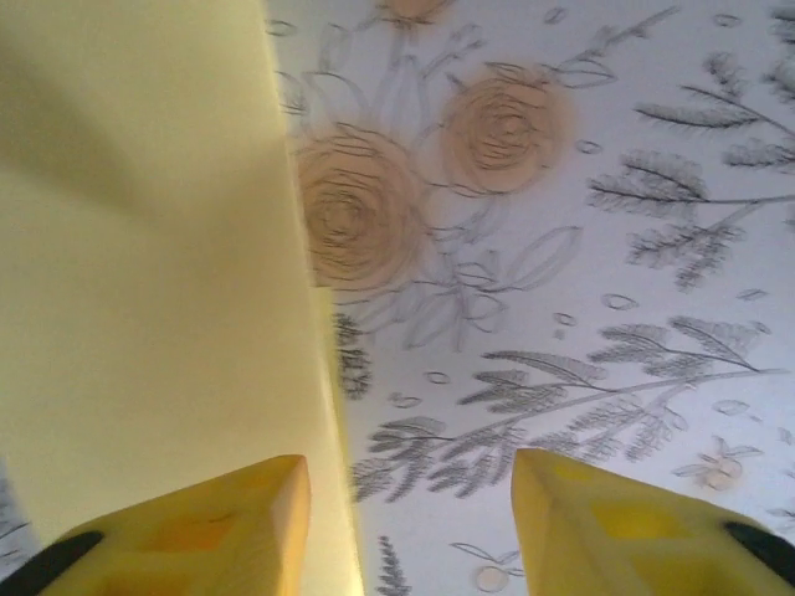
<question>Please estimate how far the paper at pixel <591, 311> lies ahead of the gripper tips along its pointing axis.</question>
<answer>3.4 centimeters</answer>
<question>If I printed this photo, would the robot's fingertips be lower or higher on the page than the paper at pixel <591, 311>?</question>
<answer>Lower</answer>
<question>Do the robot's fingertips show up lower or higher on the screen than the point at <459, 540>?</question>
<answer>Higher</answer>
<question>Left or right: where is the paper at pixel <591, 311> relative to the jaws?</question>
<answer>Right</answer>
